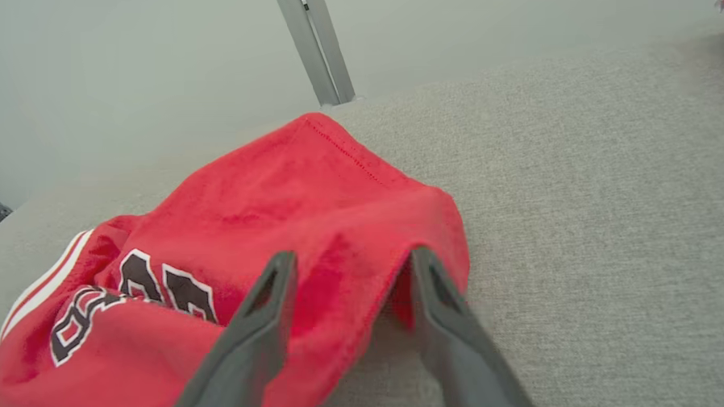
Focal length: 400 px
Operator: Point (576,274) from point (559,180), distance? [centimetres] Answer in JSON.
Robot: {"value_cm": 6.8}
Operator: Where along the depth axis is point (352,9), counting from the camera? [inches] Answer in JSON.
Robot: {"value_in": 26.7}
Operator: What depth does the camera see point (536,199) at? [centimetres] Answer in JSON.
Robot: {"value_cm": 23.2}
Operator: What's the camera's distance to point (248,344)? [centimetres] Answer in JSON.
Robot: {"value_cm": 7.9}
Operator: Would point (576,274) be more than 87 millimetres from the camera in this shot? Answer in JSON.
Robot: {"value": true}
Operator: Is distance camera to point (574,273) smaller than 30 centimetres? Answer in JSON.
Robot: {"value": true}
